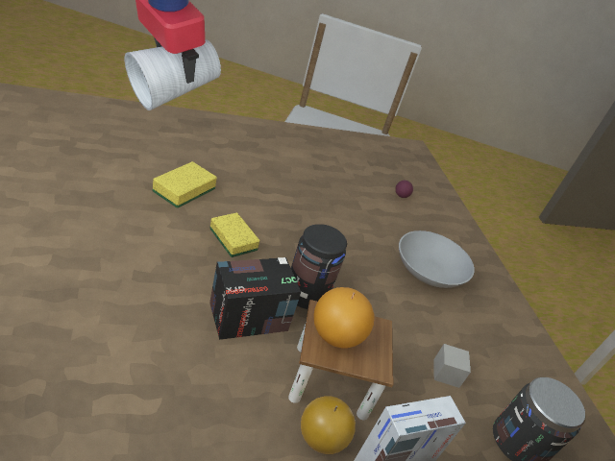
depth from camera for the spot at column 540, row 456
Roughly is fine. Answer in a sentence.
The camera sees the spot at column 540, row 456 at a depth of 72 centimeters.
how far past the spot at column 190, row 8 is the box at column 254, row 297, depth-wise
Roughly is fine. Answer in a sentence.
In this image, the box at column 254, row 297 is behind the spot at column 190, row 8 by roughly 14 centimeters.
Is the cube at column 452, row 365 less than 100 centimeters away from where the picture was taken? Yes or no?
Yes
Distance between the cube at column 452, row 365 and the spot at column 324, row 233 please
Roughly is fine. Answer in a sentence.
In the real scene, the cube at column 452, row 365 and the spot at column 324, row 233 are separated by 29 centimeters, point to point.
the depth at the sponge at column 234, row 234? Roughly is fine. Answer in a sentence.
The camera is separated from the sponge at column 234, row 234 by 95 centimeters.
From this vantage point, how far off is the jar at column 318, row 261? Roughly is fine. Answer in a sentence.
The camera depth at the jar at column 318, row 261 is 81 centimeters.
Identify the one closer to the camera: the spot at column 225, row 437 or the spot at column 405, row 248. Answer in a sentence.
Between the spot at column 225, row 437 and the spot at column 405, row 248, the one closer to the camera is the spot at column 225, row 437.
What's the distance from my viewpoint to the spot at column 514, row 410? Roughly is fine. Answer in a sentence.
The distance from the camera to the spot at column 514, row 410 comes out to 73 centimeters.
